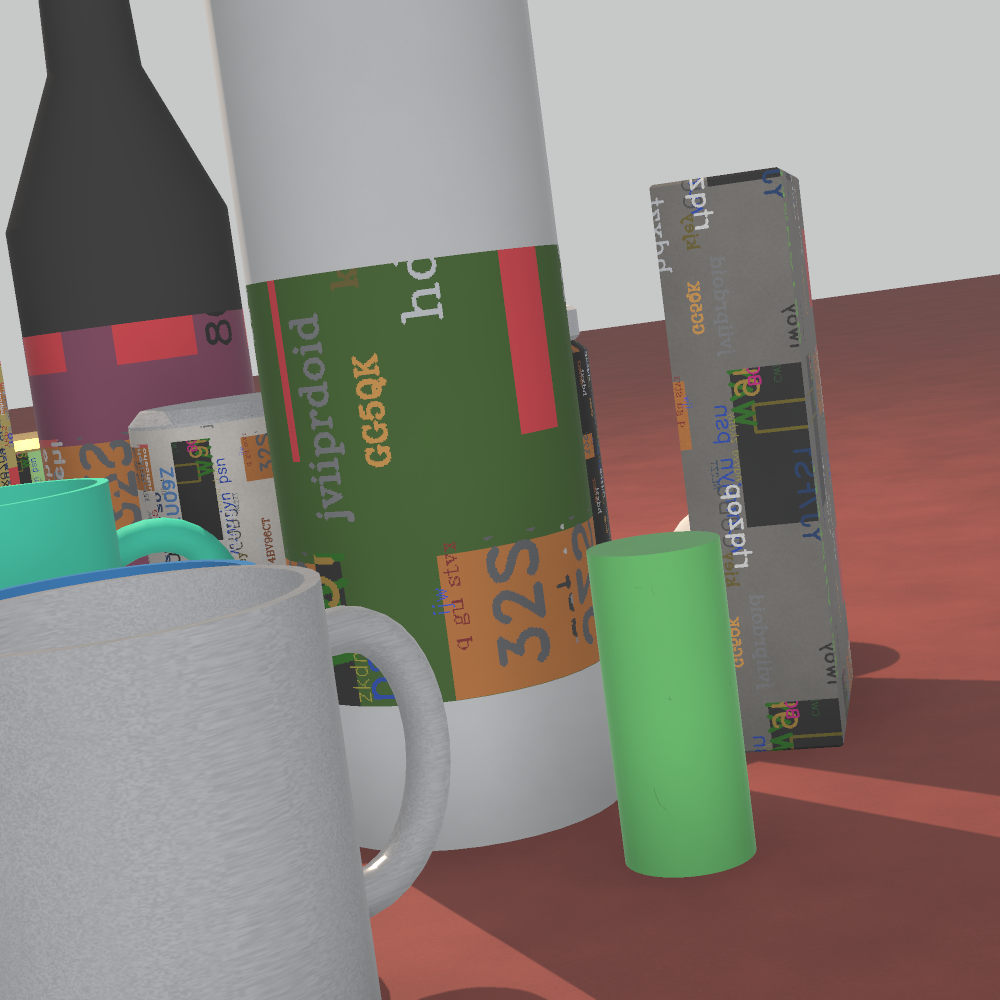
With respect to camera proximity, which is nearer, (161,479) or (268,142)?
(268,142)

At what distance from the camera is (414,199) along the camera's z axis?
1.469 ft

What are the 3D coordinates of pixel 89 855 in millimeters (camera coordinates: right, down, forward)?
(-69, 60, 295)

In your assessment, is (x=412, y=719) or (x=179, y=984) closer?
(x=179, y=984)

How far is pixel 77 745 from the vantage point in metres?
0.293

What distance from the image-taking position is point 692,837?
16.59 inches

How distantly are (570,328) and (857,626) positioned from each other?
18.1 centimetres

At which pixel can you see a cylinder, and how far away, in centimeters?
(672,703), 41.8 centimeters

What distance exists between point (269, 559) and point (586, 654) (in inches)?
4.13

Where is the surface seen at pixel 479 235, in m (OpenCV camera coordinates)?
(-0.005, -0.068, 0.454)

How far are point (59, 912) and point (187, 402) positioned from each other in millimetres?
296

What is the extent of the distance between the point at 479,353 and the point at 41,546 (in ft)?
0.413

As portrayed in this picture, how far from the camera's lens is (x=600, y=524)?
0.765 metres

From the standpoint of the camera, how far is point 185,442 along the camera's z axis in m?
0.521

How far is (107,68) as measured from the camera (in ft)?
1.932

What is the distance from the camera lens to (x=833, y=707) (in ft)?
1.686

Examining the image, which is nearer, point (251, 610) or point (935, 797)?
point (251, 610)

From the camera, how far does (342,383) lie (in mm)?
456
